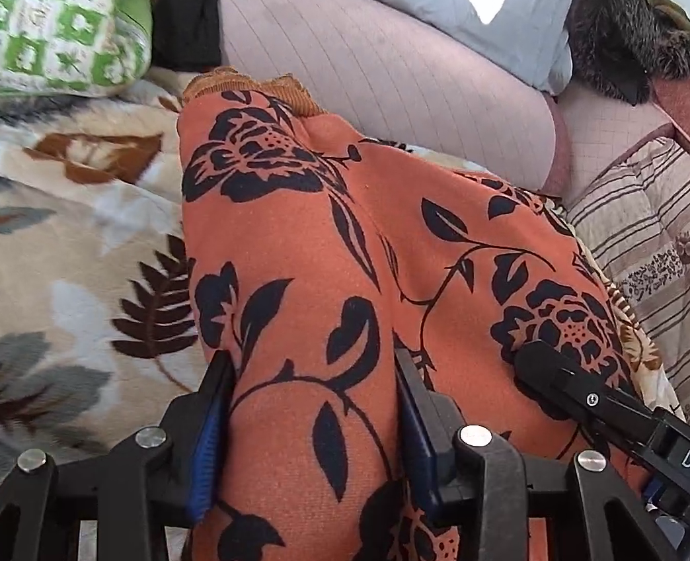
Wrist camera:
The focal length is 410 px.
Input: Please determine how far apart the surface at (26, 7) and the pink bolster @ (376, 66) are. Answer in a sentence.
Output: From the surface at (26, 7) to the pink bolster @ (376, 66) it is 44 centimetres.
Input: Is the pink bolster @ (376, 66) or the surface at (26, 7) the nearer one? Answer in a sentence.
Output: Comparing the pink bolster @ (376, 66) with the surface at (26, 7), the nearer to the camera is the surface at (26, 7).
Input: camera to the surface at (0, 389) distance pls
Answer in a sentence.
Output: In camera coordinates, the surface at (0, 389) has a depth of 17 centimetres.
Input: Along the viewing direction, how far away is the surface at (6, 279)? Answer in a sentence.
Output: The z-distance from the camera to the surface at (6, 279) is 21 centimetres.
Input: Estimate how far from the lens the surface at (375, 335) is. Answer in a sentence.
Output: Looking through the camera, the surface at (375, 335) is about 11 centimetres away.
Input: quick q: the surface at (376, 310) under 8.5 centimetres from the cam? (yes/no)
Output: No
